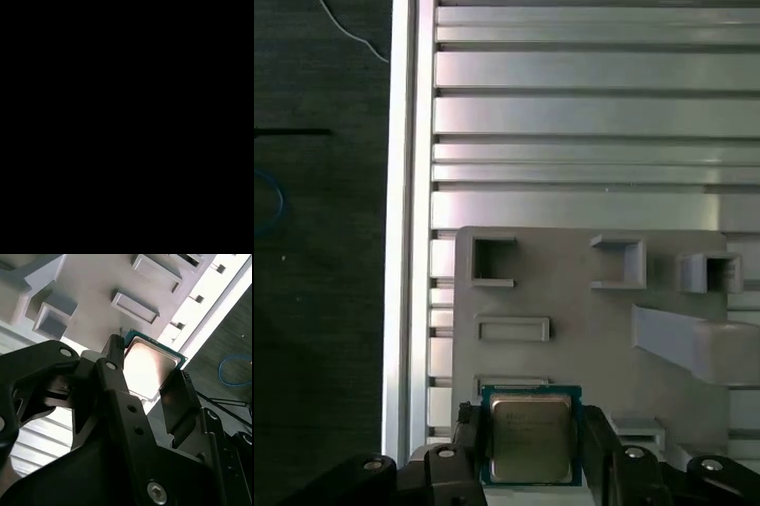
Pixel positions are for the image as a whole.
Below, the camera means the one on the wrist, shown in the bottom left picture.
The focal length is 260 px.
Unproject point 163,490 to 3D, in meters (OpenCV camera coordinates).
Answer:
(0.009, 0.028, 0.065)

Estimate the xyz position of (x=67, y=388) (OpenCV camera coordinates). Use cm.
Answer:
(-2.5, 0.4, 11.1)

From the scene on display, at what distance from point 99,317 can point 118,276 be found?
0.054 meters

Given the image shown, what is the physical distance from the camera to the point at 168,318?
320 mm

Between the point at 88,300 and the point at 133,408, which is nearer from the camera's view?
the point at 133,408

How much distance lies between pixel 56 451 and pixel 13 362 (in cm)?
41.2

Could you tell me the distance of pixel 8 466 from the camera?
6.8 cm

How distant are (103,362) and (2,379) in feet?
0.150

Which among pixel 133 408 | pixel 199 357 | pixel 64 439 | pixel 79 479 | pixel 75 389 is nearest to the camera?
pixel 79 479

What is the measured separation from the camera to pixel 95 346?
344 mm

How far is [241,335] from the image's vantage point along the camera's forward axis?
123.9 centimetres

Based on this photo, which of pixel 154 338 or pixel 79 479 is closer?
pixel 79 479

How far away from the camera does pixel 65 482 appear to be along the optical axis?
6.2 cm

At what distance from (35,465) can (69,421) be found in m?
0.138

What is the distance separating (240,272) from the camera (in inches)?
11.61

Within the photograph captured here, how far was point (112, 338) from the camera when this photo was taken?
142mm

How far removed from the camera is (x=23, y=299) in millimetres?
173
